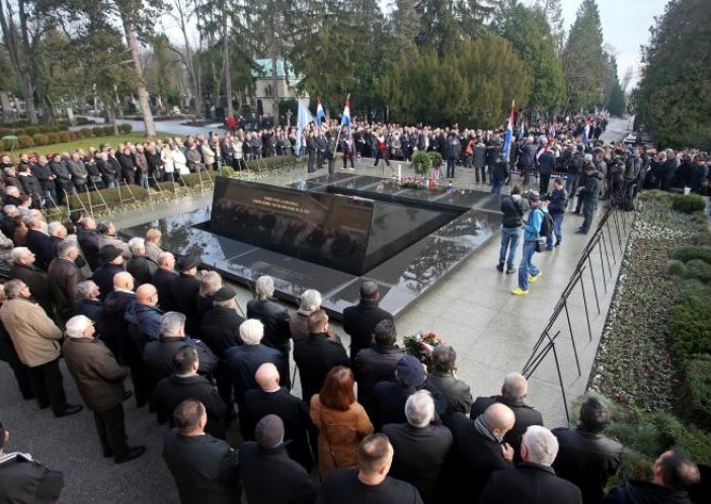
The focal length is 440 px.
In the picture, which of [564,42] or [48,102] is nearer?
[48,102]

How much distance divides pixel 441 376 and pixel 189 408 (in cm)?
206

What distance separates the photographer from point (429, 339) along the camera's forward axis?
18.1ft

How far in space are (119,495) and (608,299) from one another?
8.18m

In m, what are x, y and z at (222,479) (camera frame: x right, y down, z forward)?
(-0.95, 1.62, 3.18)

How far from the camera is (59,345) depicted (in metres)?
5.36

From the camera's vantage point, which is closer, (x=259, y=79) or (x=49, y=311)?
(x=49, y=311)

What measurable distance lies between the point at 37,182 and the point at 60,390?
36.0 ft

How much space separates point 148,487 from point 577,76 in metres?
56.2

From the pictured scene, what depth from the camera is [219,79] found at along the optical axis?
50.9m

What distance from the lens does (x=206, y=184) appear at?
1709 centimetres

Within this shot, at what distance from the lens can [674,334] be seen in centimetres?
637

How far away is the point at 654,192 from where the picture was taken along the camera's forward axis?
1489 centimetres

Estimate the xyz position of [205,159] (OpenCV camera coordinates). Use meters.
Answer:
(-5.97, -3.69, 17.79)

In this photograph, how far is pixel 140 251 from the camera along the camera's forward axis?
6856 millimetres

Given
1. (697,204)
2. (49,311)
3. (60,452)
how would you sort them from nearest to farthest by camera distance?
(60,452) < (49,311) < (697,204)

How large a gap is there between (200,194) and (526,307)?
12507 millimetres

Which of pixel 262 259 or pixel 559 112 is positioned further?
pixel 559 112

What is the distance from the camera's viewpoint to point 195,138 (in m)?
18.6

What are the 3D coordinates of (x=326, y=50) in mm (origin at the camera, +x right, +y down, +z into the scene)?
(-2103, -14873, 32683)

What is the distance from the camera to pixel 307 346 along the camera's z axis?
14.8 ft

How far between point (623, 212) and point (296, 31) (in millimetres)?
29180

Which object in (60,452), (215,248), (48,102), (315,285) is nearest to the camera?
(60,452)
